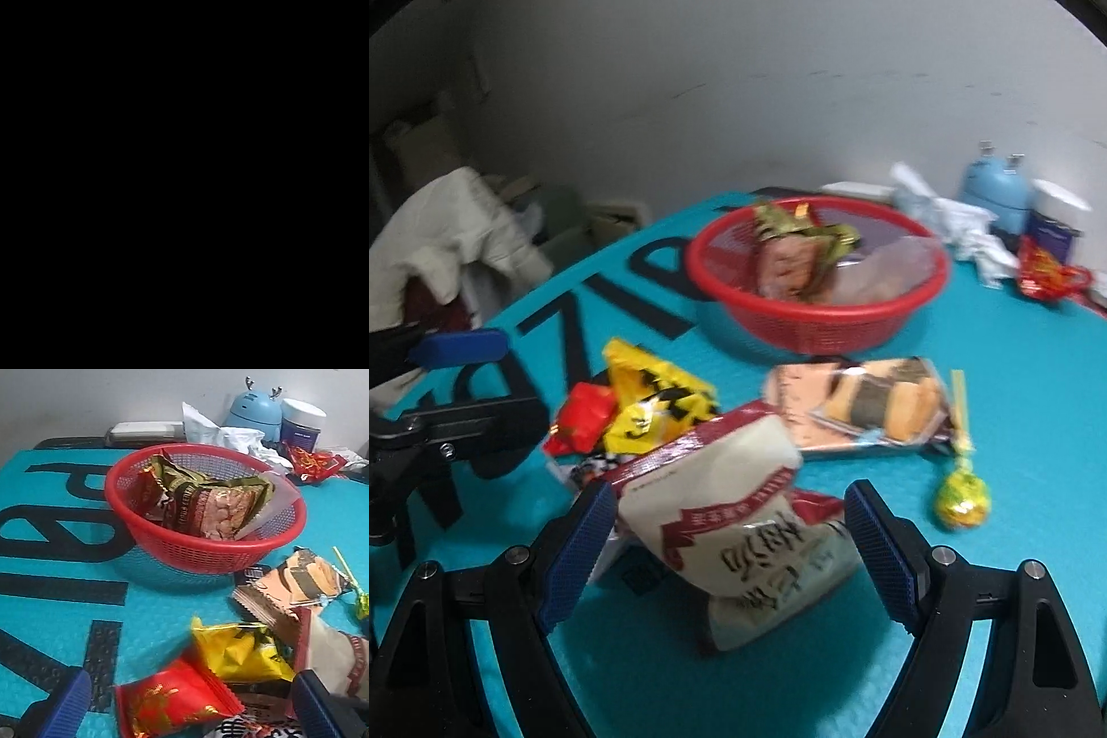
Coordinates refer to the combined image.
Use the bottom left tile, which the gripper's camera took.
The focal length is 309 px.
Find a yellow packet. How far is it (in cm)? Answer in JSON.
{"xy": [240, 651], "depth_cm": 16.0}
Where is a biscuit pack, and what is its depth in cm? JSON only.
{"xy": [295, 586], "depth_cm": 23.9}
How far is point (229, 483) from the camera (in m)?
0.233
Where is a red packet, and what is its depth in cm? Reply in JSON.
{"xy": [175, 707], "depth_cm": 14.6}
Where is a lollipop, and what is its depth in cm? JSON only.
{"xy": [368, 604], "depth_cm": 23.6}
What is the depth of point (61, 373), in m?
0.385
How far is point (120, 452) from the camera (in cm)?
40.7
